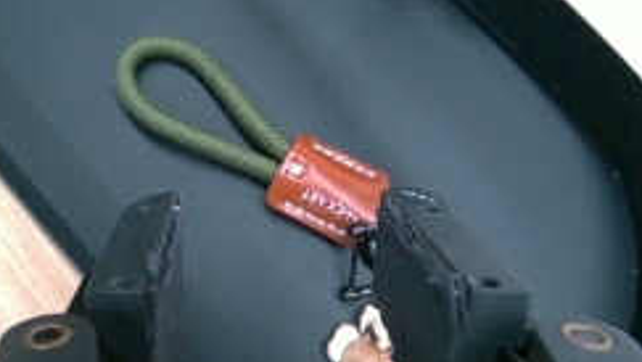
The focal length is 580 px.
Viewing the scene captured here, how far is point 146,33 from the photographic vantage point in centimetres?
19.3

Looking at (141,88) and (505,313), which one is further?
(141,88)

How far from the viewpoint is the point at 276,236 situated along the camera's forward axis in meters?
0.183

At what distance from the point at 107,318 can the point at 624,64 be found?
161 millimetres

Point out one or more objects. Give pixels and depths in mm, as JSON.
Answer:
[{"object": "dark oval tray", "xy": [3, 33], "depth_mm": 187}, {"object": "keychain", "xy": [273, 154], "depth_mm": 188}]

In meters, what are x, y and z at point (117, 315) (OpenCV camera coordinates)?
(-0.026, 0.017, 0.069)

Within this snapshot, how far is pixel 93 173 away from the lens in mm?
181

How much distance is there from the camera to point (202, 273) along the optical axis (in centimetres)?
17.8

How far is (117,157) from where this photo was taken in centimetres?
18.3

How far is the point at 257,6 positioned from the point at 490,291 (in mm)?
152

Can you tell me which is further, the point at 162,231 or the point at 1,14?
the point at 1,14

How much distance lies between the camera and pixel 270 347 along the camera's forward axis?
0.176 m

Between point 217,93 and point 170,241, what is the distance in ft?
0.364

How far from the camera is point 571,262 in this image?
0.635ft

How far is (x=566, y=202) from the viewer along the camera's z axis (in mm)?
197

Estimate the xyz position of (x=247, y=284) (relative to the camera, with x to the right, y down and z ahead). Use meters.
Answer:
(-0.024, 0.033, 0.179)

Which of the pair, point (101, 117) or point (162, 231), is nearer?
point (162, 231)

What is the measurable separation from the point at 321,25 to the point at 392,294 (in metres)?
0.127
